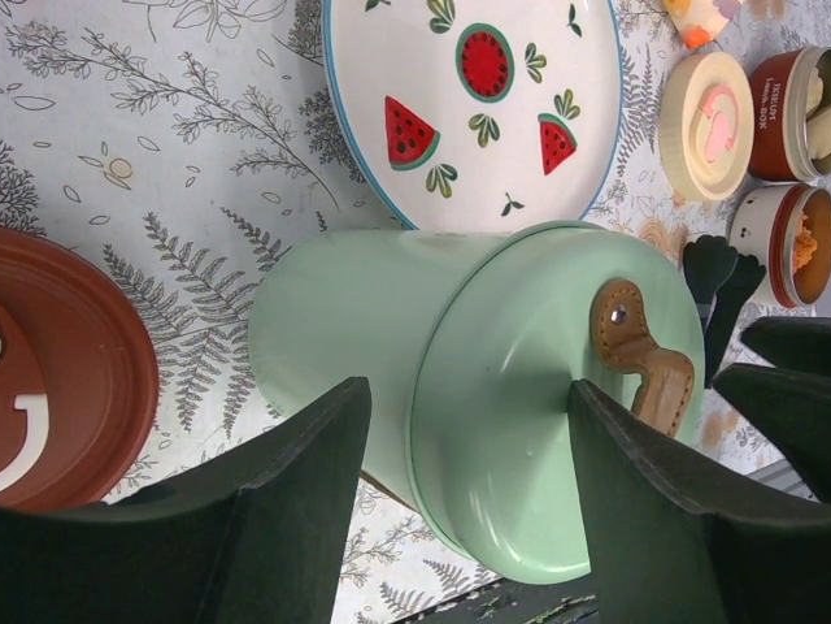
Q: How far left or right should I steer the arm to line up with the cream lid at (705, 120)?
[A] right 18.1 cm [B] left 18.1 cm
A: [A] right 18.1 cm
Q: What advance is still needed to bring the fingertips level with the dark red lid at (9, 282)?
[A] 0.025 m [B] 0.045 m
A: [B] 0.045 m
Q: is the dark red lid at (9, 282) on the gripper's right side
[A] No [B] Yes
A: [A] No
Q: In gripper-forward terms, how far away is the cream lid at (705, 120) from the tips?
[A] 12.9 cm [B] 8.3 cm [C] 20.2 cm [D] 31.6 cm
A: [D] 31.6 cm
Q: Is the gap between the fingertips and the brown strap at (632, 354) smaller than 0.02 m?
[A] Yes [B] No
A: [B] No
